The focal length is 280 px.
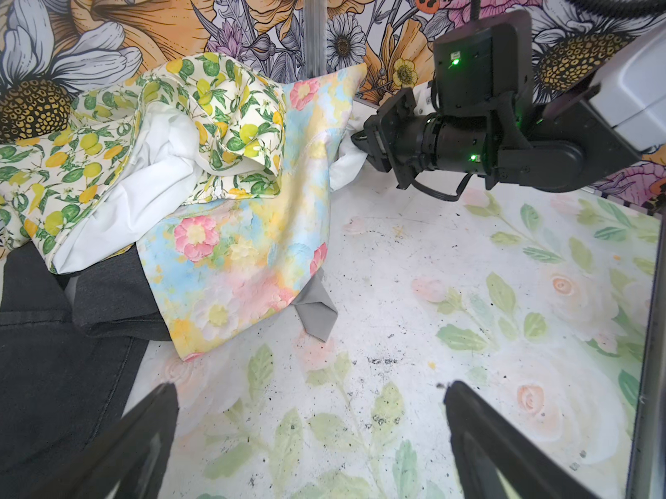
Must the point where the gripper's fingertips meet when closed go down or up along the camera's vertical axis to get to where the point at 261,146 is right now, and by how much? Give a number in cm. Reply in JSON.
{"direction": "up", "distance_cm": 14.3}

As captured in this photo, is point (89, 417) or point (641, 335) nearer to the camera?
point (89, 417)

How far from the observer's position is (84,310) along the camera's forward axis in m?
0.247

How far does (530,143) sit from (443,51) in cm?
10.1

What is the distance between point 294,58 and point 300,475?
754 millimetres

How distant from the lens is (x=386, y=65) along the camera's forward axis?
2.043 feet

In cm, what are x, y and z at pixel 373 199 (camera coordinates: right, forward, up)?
(6.3, 45.1, 7.5)

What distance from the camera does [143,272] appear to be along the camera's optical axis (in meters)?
0.267

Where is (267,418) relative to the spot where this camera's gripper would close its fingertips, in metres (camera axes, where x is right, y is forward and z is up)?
(-0.058, 0.183, -0.108)

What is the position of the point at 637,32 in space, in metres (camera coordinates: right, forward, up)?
(0.406, 0.399, 0.272)

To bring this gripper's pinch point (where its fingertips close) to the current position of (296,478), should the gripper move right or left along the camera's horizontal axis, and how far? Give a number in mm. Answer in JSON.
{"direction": "left", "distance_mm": 25}

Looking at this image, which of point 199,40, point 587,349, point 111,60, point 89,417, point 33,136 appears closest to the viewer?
point 89,417

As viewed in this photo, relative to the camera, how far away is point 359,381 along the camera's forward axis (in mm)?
302

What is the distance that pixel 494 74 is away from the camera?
0.232m

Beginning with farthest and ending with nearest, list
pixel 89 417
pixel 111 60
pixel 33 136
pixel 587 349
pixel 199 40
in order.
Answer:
pixel 199 40, pixel 111 60, pixel 33 136, pixel 587 349, pixel 89 417

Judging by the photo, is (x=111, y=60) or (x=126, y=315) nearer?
(x=126, y=315)

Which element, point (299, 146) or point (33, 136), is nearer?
point (299, 146)

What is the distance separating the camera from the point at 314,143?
30.9 centimetres

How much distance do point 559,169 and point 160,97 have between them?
1.293 ft

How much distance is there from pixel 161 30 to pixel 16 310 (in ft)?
1.393

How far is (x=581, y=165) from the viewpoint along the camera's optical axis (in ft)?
0.738

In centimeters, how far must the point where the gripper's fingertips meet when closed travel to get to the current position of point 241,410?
22.9

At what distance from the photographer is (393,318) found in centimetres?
34.1

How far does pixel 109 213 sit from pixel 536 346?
470 mm

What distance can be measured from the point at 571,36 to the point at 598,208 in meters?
0.242

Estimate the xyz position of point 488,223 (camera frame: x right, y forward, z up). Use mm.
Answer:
(227, 430, 37)

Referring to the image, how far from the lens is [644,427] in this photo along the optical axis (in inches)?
11.50
